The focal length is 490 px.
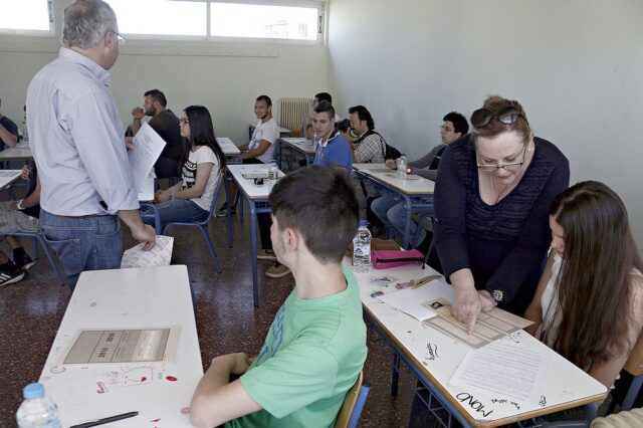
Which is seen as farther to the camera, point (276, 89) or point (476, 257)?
point (276, 89)

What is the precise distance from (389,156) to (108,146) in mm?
3910

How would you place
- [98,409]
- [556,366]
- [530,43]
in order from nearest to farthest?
[98,409], [556,366], [530,43]

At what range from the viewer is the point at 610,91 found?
3.19m

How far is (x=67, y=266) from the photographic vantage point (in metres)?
1.91

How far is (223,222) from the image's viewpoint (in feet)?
17.3

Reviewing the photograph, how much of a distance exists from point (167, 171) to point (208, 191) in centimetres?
160

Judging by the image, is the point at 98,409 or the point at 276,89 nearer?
the point at 98,409

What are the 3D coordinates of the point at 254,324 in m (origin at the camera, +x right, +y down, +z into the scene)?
(-0.41, 0.68, 3.04)

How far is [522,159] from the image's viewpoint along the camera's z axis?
62.5 inches

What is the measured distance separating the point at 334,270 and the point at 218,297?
2448mm

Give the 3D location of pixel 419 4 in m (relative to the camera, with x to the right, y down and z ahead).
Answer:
(1.10, -2.36, 5.56)

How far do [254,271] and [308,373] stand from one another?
2281 mm

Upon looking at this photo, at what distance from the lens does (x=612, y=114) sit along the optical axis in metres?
3.18

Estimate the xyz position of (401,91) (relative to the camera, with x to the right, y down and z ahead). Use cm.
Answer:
(97, -148, 599)

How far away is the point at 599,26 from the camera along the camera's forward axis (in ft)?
10.7

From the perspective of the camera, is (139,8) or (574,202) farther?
(139,8)

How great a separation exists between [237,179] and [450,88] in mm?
2474

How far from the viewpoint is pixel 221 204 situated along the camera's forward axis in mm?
5973

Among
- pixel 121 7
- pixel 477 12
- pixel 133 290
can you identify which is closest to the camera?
pixel 133 290

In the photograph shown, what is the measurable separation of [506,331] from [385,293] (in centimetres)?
42

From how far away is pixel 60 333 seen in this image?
4.47 feet

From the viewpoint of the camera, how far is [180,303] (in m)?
1.57
